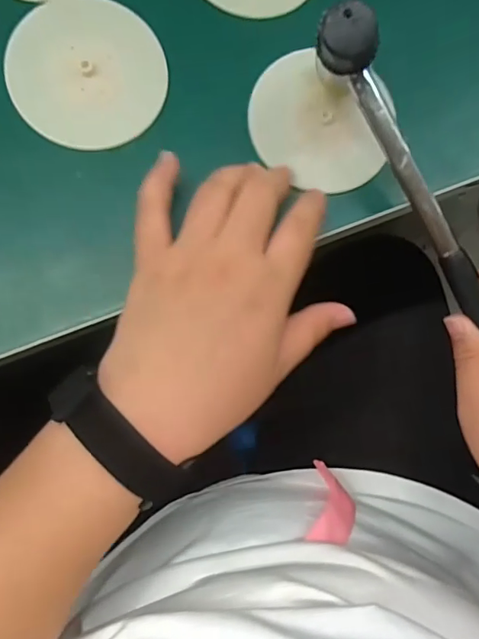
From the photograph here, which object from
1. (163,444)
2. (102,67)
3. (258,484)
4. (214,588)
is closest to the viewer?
(163,444)

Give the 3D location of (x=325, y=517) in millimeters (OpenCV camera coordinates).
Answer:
(60, 138, 332)

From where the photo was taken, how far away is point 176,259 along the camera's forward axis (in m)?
0.245

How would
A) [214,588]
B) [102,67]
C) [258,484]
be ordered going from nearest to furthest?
[214,588], [102,67], [258,484]

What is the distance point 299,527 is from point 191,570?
0.260ft

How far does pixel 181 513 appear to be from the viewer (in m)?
0.374

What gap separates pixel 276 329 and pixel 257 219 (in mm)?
54

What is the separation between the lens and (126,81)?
30.4 centimetres

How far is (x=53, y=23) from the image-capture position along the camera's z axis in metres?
0.306

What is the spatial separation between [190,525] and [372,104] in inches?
11.67

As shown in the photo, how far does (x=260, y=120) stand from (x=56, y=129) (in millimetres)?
114

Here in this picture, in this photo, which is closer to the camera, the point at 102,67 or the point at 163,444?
the point at 163,444

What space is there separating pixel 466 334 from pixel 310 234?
11.3cm

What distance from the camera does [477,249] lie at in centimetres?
82.0

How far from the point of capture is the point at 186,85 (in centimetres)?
31.0

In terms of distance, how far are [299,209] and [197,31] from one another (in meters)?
0.134

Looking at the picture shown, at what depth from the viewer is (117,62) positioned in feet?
0.999

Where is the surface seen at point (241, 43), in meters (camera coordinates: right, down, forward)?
(0.002, -0.162, 0.316)

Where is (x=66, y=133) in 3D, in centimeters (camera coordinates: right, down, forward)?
(-9.5, -10.1, 29.6)

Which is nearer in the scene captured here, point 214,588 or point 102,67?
point 214,588

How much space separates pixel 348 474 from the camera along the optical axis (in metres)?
0.424

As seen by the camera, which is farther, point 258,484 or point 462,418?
point 258,484

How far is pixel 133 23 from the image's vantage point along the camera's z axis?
1.014ft
